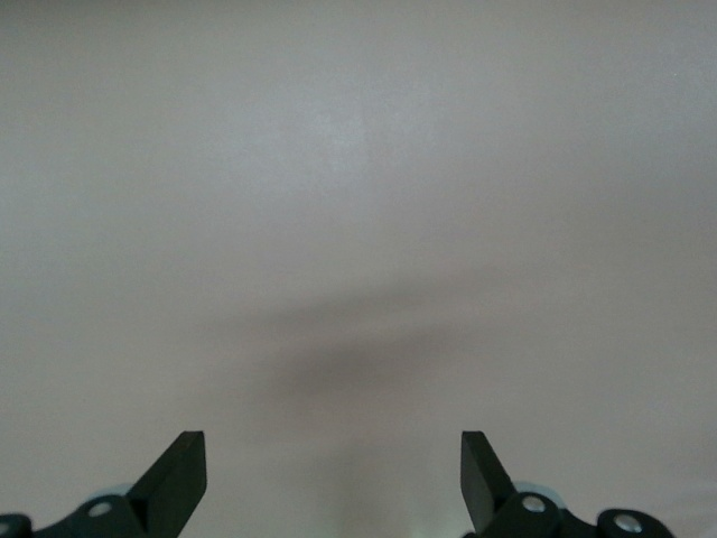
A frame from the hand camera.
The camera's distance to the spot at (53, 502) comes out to 25.1 inches.
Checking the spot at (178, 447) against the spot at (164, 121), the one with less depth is the spot at (178, 447).
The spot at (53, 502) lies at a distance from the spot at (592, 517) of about 32.4 inches.
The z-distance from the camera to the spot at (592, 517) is 26.7 inches.
